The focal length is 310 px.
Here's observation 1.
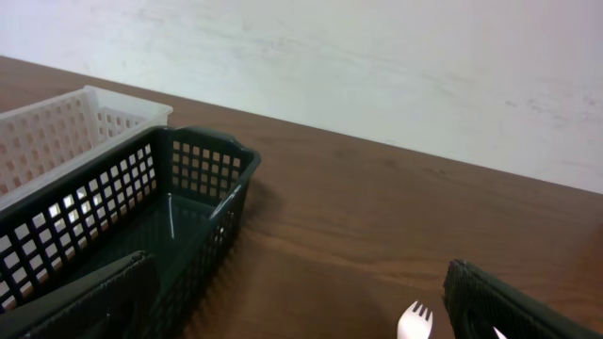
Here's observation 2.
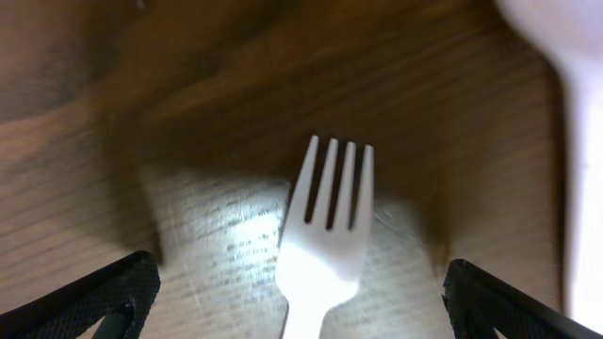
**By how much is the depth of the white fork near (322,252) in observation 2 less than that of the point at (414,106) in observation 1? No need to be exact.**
45 cm

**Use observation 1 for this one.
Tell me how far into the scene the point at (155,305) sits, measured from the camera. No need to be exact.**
about 18 cm

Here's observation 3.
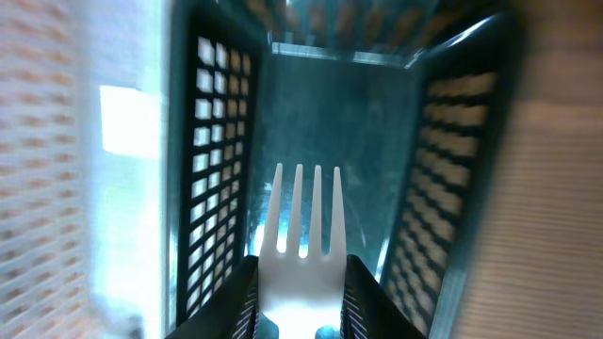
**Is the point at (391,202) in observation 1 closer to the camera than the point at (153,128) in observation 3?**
no

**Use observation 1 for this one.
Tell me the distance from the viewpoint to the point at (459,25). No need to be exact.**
about 47 cm

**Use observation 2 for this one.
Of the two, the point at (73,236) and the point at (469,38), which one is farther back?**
the point at (73,236)

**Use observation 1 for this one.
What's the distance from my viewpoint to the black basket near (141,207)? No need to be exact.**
about 33 cm

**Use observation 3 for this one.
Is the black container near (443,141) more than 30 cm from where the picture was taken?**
no

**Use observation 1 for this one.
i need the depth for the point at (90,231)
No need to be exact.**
about 27 cm

